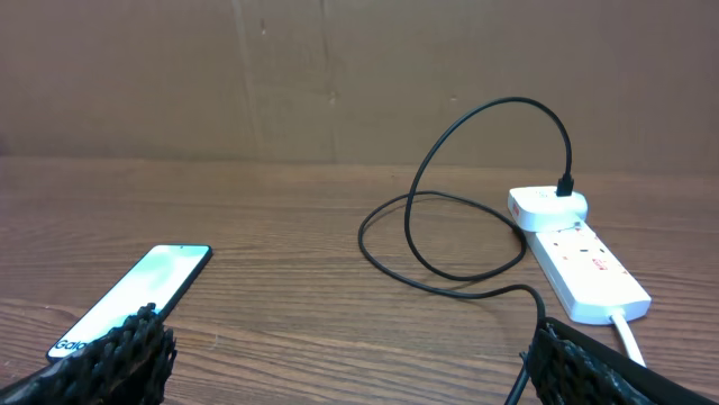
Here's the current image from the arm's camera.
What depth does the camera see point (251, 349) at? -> 30.2 cm
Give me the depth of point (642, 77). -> 49.4 cm
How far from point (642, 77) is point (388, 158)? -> 37.4 cm
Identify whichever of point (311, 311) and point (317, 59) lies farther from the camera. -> point (317, 59)
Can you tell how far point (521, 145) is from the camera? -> 57.0 cm
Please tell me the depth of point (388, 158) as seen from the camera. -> 62.4 cm
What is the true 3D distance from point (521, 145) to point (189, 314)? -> 51.3 cm
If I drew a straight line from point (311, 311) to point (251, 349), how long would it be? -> 6.2 cm
